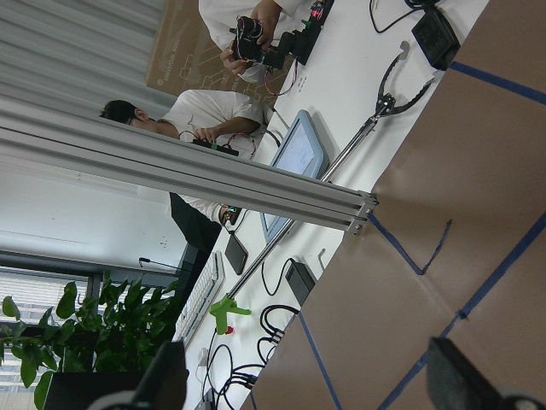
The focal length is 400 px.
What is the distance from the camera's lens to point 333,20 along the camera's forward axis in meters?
1.02

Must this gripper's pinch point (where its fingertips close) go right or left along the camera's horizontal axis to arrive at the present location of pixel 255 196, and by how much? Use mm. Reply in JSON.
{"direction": "left", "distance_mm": 38}

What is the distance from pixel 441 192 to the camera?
50.9 centimetres

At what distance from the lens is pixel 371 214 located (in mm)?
608

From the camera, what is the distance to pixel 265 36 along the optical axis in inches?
46.03

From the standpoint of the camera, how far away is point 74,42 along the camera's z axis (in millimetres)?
2958

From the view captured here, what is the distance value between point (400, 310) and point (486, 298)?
125 millimetres

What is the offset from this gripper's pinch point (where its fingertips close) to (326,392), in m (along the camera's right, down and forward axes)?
(0.070, 0.239, 0.467)

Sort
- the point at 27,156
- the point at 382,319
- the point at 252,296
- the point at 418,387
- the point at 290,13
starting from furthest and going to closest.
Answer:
the point at 290,13, the point at 252,296, the point at 382,319, the point at 418,387, the point at 27,156

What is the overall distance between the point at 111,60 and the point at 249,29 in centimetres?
237.3

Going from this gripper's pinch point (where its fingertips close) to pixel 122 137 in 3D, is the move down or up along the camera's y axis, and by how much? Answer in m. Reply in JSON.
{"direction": "up", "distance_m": 0.133}

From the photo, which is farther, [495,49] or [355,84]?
[355,84]

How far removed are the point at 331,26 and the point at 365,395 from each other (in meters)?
0.86

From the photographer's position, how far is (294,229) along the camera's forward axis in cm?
96.5

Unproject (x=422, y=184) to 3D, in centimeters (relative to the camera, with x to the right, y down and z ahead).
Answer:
(20.1, -2.7, 53.9)

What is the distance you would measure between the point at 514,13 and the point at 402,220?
0.29 metres

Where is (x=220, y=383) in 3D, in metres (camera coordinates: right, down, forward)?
(-0.159, 0.520, 1.160)

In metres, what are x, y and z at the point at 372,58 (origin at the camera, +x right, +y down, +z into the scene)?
(0.204, -0.307, 0.831)

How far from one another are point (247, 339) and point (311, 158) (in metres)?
0.52

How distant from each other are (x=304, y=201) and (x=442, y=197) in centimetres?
18.0

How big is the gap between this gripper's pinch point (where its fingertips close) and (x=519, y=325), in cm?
33.2

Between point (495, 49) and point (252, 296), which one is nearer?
point (495, 49)

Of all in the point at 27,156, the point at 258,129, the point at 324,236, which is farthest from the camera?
the point at 258,129

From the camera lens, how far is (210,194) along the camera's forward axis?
0.52 meters

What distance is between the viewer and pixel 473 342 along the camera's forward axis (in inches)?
16.94

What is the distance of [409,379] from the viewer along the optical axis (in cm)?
49.5

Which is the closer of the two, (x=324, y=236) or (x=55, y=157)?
(x=55, y=157)
